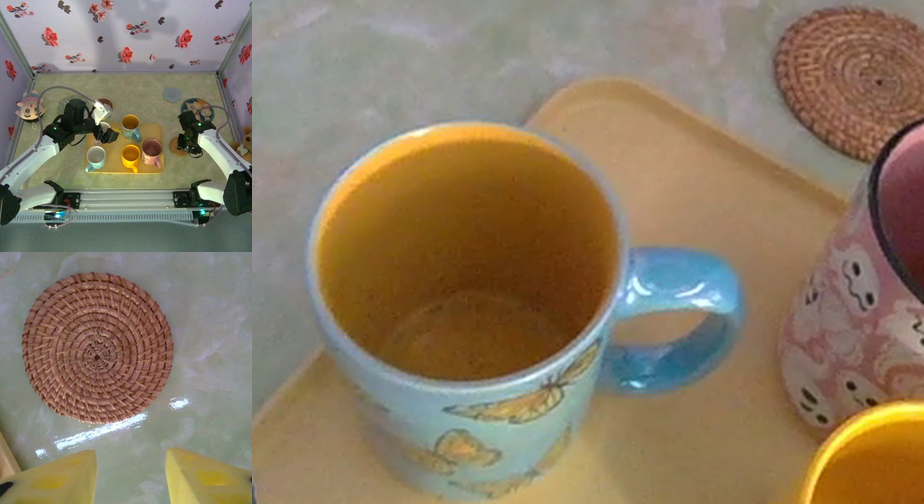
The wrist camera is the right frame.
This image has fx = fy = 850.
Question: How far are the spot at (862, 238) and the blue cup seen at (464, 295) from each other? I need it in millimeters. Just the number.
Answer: 160

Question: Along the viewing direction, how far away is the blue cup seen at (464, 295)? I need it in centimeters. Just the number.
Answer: 34.0

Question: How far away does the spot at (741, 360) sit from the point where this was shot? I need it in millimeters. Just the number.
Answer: 347

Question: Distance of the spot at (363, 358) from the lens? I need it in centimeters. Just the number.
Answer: 21.6

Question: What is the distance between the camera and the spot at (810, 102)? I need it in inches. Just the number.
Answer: 16.4

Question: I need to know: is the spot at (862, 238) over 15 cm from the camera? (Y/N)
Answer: Y

